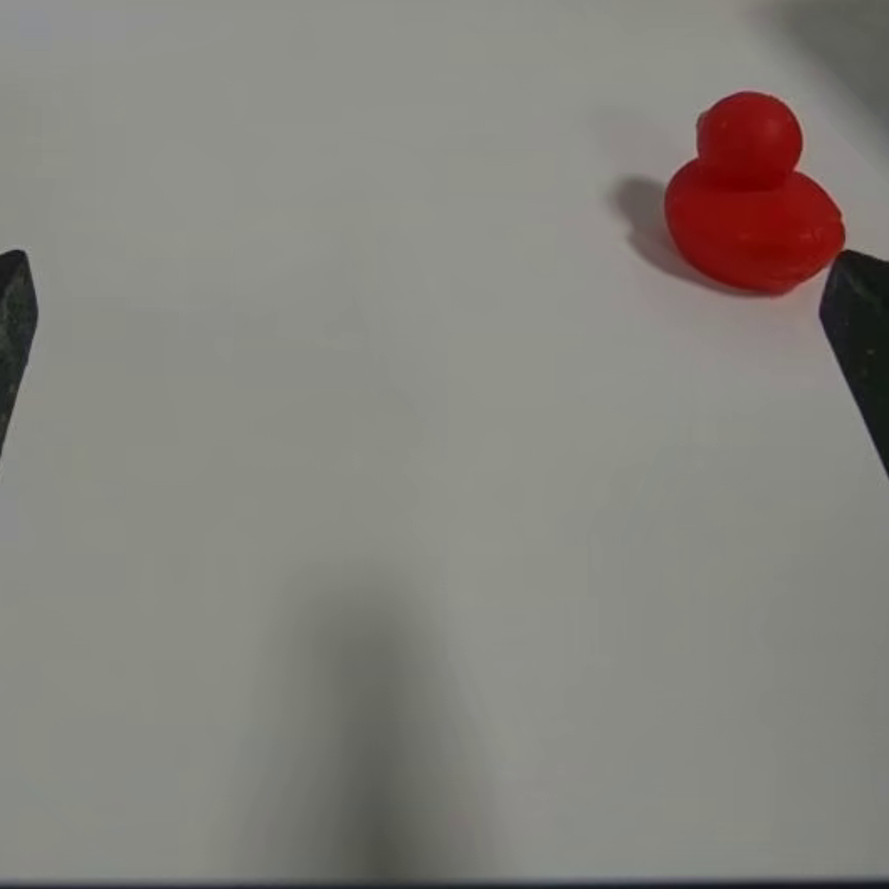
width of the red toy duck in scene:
0.040 metres
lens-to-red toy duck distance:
0.293 metres
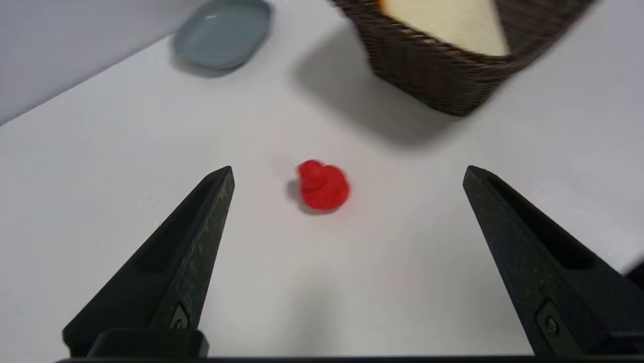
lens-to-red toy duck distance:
0.299 metres
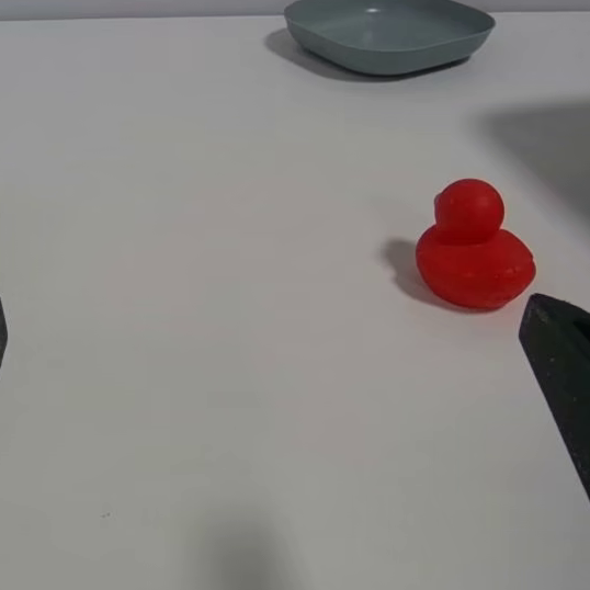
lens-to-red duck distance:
0.292 metres
